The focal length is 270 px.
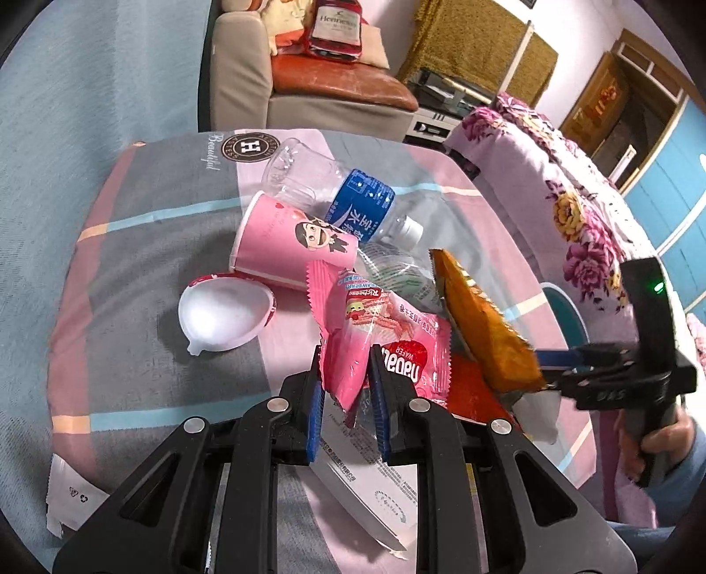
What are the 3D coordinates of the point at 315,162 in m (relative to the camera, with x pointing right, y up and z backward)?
(-0.028, 0.113, -0.226)

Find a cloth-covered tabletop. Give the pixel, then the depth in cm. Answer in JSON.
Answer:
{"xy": [146, 247], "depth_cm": 20.4}

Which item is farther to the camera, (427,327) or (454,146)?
(454,146)

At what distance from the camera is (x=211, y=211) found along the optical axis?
9.62 inches

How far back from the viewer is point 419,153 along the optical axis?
0.424 m

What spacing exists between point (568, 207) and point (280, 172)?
0.637 metres

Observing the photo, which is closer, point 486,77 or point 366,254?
point 366,254

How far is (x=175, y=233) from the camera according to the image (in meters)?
0.220

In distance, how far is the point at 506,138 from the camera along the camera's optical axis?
0.584 meters

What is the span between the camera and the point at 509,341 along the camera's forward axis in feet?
0.485

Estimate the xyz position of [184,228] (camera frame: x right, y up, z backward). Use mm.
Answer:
(-157, 57, -226)

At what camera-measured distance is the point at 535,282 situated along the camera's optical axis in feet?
1.081

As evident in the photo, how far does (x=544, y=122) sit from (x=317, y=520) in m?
1.223

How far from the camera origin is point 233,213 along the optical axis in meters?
0.250

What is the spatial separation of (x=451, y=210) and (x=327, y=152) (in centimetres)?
19.1

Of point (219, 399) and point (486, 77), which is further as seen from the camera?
point (486, 77)

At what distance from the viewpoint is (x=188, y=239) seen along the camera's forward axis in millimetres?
221

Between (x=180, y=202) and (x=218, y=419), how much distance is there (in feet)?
0.718

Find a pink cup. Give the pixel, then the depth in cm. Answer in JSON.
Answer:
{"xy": [283, 245], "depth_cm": 17.8}

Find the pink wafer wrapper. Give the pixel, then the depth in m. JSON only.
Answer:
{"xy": [353, 349], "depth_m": 0.100}
